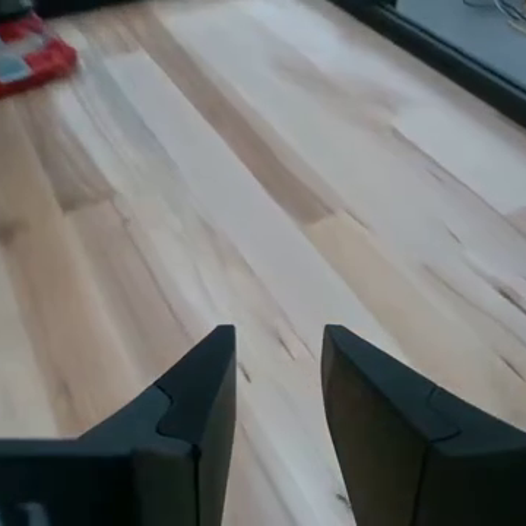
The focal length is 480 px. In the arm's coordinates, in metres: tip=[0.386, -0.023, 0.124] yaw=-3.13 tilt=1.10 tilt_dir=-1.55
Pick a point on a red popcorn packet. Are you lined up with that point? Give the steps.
Red popcorn packet: pixel (16, 56)
Spot straight below the gripper: (267, 511)
Gap right in the picture ~ -0.207 m
Gap up in the picture ~ 0.361 m
Picture right, in the arm's axes = (cos(yaw), sin(yaw)) = (cos(-3.13), sin(-3.13)) = (-1.000, -0.012)
Picture up, in the arm's axes = (-sin(yaw), cos(yaw)) = (0.012, -1.000)
Move = gap right * picture right + gap up * picture up = -0.207 * (-1.000, -0.012) + 0.361 * (0.012, -1.000) = (0.211, -0.359) m
Goal = tip + move = (0.386, -0.023) + (0.211, -0.359) = (0.597, -0.382) m
Distance to move = sqrt(0.211**2 + (-0.359)**2) = 0.416 m
Lined up (within 0.02 m)? 0.416 >= 0.02, so no
